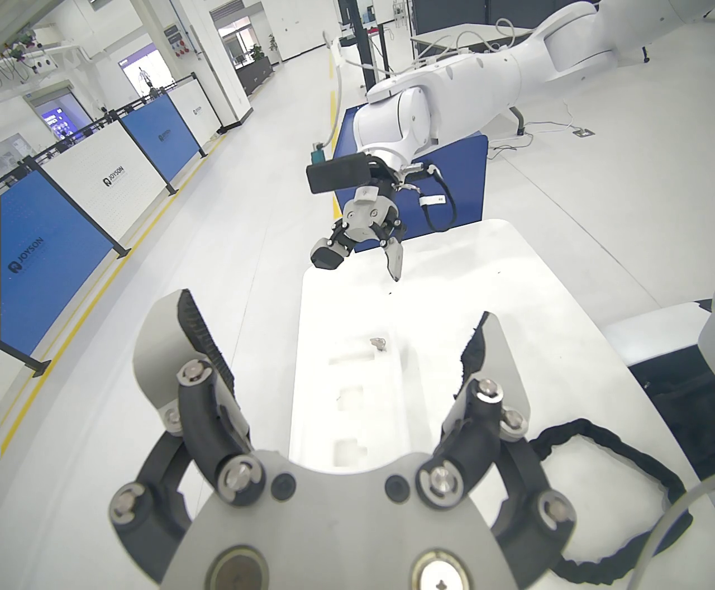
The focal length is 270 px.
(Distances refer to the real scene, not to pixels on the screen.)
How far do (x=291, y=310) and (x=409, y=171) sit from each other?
1322mm

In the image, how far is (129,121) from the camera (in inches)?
127.95

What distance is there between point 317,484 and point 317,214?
233.6cm

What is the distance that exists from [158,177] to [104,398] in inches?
129.73

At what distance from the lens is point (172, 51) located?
4374 millimetres

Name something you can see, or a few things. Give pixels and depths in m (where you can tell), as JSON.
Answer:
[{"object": "blue cabinet", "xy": [447, 179]}, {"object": "key", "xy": [379, 342], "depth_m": 0.545}]

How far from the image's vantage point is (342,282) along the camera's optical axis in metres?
0.748

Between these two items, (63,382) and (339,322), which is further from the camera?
(63,382)

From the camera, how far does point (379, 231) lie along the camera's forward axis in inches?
13.67

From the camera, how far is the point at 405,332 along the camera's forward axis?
58.5 cm

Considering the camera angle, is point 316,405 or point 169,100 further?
point 169,100

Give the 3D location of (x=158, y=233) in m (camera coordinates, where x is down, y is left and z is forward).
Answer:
(-0.759, 2.112, 3.011)

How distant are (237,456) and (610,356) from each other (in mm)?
611

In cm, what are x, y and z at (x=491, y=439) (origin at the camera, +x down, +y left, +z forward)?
(3.8, -4.1, 7.0)

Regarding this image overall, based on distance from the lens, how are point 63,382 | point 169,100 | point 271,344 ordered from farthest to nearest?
point 169,100
point 63,382
point 271,344

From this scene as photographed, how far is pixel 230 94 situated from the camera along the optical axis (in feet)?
16.490

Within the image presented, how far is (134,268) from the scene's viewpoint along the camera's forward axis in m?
2.619

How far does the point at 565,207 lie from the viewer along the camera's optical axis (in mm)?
1540
